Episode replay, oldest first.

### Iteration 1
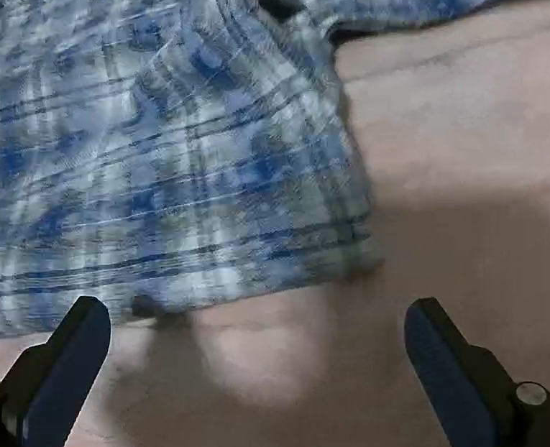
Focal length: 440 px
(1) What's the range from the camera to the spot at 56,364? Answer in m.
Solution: 0.082

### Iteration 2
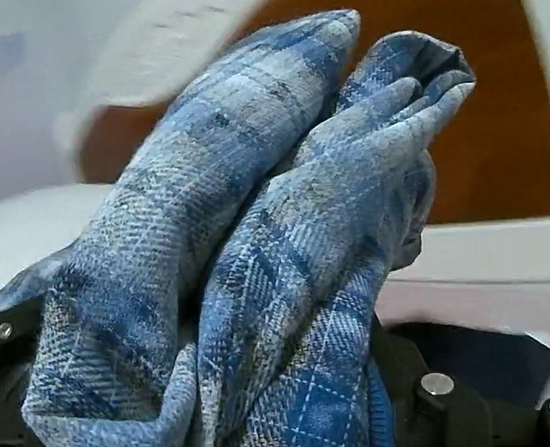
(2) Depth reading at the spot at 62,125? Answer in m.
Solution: 1.246
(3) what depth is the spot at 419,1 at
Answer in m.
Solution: 0.373
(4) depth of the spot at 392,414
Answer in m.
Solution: 0.075
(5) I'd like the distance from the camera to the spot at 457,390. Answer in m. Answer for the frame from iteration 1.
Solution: 0.081
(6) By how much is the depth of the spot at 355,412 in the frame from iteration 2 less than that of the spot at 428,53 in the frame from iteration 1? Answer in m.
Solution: 0.108
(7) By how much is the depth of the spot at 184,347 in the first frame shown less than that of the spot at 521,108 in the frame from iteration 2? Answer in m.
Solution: 0.208
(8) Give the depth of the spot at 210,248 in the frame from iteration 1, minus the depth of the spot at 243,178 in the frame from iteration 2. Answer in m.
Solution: 0.055
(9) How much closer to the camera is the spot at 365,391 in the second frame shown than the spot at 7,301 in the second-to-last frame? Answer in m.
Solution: 0.066
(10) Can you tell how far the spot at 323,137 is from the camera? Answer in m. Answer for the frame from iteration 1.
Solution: 0.155
